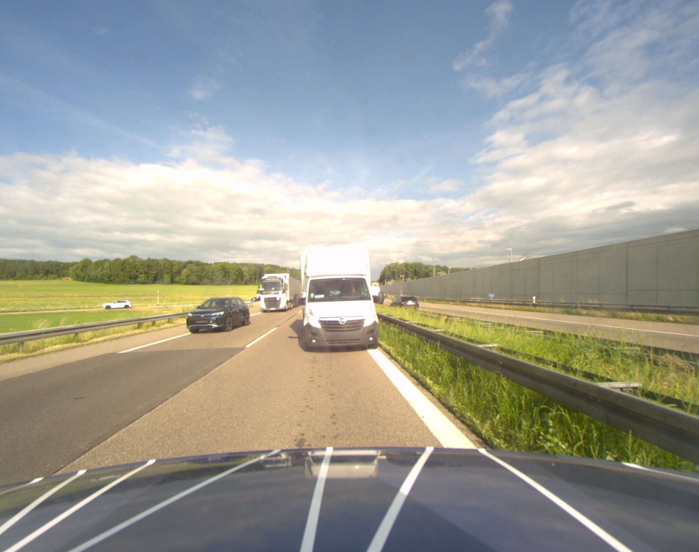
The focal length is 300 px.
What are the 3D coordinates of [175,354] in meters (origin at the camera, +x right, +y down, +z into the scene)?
(-5.41, 2.43, 8.65)

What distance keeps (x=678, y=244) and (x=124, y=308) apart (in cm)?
7148

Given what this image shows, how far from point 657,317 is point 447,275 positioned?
1760 inches

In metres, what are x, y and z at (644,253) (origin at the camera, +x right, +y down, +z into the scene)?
(22.91, -1.67, 25.05)

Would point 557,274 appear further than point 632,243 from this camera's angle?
Yes

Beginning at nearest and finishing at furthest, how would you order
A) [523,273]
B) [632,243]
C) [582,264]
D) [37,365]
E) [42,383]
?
[42,383] → [37,365] → [632,243] → [582,264] → [523,273]

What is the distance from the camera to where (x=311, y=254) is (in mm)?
9192

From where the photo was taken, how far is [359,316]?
24.9ft

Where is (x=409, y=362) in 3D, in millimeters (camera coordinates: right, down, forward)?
(1218, 1807, 6109)

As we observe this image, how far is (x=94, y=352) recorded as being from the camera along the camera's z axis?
30.6 ft

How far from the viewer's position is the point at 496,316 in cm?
2199

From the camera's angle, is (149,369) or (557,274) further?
(557,274)

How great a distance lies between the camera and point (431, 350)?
5683 millimetres

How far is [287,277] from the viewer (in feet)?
101

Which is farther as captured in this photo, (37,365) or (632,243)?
(632,243)

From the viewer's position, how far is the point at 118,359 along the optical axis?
318 inches

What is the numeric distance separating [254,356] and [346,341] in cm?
274

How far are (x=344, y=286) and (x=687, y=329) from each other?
1625 centimetres

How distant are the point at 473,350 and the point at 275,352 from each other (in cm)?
563

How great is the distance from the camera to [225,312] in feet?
43.1

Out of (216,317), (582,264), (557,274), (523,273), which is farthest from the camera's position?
(523,273)

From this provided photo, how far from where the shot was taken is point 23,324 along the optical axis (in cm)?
3193

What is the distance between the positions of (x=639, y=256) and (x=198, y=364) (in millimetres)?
32556
